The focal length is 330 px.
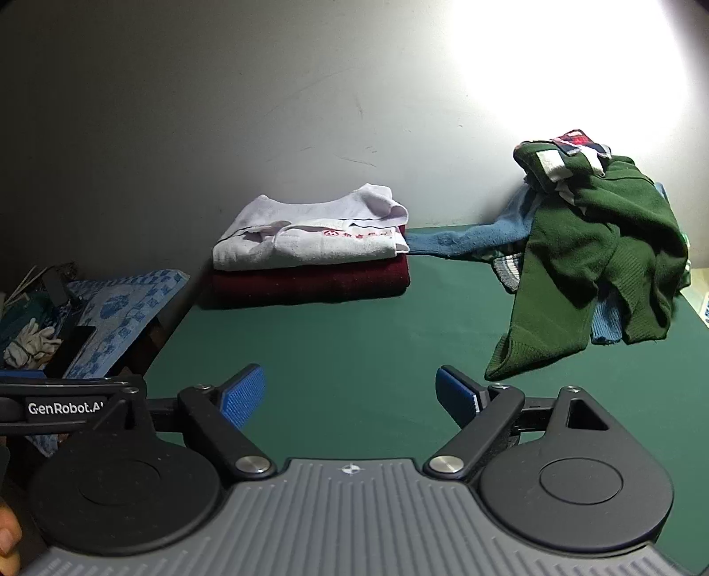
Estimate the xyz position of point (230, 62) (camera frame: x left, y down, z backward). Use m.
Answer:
(0.213, -0.395, -0.445)

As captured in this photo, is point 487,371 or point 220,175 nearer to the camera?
point 487,371

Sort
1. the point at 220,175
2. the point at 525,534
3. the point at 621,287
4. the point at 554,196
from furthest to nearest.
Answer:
the point at 220,175 > the point at 554,196 > the point at 621,287 > the point at 525,534

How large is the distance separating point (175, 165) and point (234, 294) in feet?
1.106

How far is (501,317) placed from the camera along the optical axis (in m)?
0.364

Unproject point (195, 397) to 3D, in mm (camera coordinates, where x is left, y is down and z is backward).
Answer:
(46, 31, -84)

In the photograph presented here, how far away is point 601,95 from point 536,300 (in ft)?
1.424

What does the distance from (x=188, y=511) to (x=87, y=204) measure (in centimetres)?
90.2

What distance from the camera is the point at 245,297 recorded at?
17.47 inches

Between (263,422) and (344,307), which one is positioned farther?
(344,307)

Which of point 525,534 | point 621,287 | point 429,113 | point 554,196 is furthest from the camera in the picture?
point 429,113

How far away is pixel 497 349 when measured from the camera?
320mm

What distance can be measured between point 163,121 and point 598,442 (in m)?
0.721

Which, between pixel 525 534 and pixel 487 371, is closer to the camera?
pixel 525 534

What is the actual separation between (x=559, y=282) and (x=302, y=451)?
1.184 ft

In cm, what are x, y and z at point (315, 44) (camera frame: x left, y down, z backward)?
(6.2, -39.9, -42.6)

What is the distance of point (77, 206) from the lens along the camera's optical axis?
0.617 m

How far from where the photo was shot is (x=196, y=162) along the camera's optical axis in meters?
0.554

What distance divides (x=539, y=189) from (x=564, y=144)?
86 millimetres

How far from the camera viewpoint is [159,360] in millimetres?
381

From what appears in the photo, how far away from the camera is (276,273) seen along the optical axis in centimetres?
43.2

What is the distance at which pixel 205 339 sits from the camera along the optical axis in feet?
1.334

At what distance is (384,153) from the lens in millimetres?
526
